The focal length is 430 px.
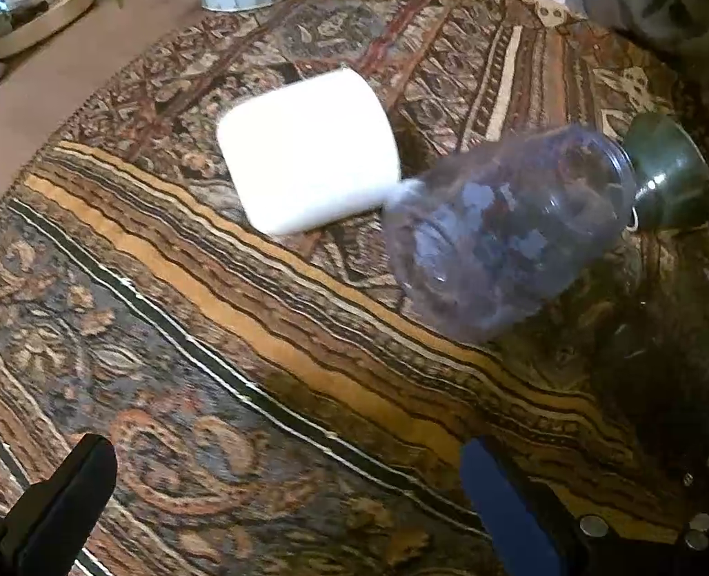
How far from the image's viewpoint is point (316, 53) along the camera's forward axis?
29.0cm

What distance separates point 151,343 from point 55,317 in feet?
0.201

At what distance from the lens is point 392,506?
14.7 centimetres

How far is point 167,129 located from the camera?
0.242 metres

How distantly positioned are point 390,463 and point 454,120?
209mm

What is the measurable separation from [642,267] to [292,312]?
0.660 ft

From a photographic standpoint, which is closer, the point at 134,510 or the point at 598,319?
the point at 134,510

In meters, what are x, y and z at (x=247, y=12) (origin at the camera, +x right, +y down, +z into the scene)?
(-0.090, -0.264, 0.332)

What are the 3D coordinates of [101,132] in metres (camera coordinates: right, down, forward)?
(-0.172, -0.114, 0.245)

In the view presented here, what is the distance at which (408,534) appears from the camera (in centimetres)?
14.2

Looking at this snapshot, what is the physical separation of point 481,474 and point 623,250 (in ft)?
0.600

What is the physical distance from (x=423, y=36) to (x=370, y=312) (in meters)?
0.265

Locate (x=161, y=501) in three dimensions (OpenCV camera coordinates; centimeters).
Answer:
(-7.5, 8.6, 14.1)

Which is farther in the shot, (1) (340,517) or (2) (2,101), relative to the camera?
(2) (2,101)

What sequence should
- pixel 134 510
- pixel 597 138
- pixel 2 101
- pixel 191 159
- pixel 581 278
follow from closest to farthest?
pixel 134 510 → pixel 597 138 → pixel 581 278 → pixel 191 159 → pixel 2 101

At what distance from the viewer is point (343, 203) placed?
18.0cm

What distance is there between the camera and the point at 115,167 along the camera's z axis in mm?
226

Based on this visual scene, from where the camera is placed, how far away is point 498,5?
0.357 meters

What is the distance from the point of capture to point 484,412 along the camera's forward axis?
16.6cm

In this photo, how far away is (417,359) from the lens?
0.581ft

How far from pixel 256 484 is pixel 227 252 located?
10.9 centimetres

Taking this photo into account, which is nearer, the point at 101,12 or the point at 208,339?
the point at 208,339

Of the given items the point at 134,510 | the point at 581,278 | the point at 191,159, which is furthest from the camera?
the point at 191,159
